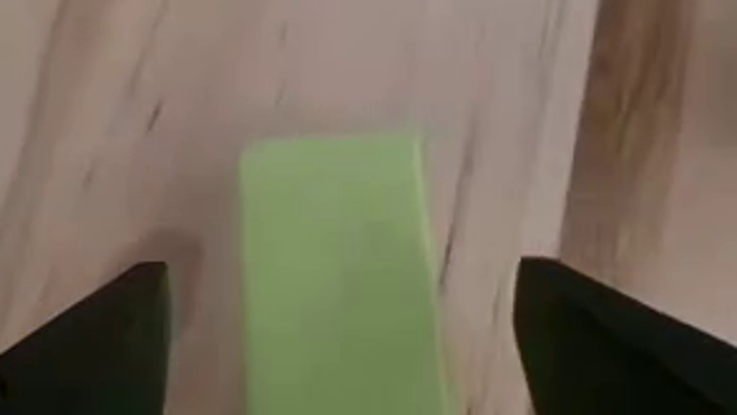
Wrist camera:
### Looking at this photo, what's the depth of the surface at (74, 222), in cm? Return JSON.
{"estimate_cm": 14.3}

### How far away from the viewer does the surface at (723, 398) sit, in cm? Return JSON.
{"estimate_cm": 7.2}

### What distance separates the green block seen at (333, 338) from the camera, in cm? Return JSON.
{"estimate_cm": 12.3}

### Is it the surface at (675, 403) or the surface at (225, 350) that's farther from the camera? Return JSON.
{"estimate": "surface at (225, 350)"}

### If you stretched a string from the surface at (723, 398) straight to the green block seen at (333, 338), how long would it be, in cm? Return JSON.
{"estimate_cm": 6.2}

